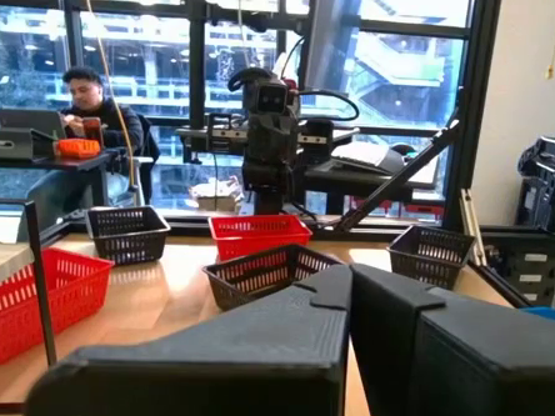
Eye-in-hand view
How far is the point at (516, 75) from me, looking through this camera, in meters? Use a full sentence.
The distance between the lens and the point at (516, 75) is 2.849 m.
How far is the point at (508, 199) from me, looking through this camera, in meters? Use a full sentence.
The distance between the lens and the point at (508, 199) is 3.185 m.
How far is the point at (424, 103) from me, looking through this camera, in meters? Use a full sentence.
The distance between the lens and the point at (424, 103) is 3.287 m.
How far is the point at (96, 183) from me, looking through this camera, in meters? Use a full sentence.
The distance between the lens and the point at (96, 183) is 2.282 m.
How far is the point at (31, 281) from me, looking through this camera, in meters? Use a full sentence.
The distance between the lens and the point at (31, 281) is 0.523 m.
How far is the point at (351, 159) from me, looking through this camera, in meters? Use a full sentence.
The distance between the lens and the point at (351, 159) is 1.193 m.
